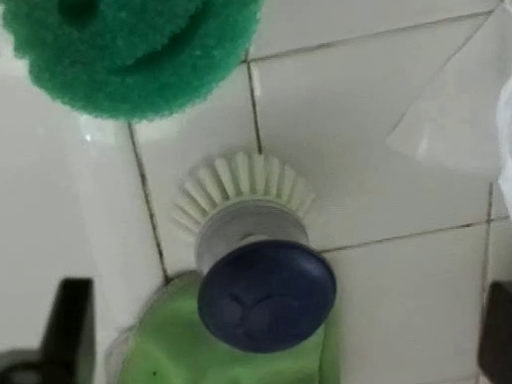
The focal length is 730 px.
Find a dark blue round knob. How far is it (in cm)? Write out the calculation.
Pixel: (267, 288)
Endpoints: (198, 296), (334, 296)
Size in pixels = 334 − 198 = 136 px
Real size ≈ 5.5 cm
Distance = focal length × real size ÷ size in pixels = 730 × 5.5 ÷ 136 = 29.5 cm
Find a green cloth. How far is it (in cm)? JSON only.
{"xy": [202, 383], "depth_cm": 39.5}
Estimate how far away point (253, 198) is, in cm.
32.6
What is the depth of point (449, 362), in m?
0.425
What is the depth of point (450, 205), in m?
0.366
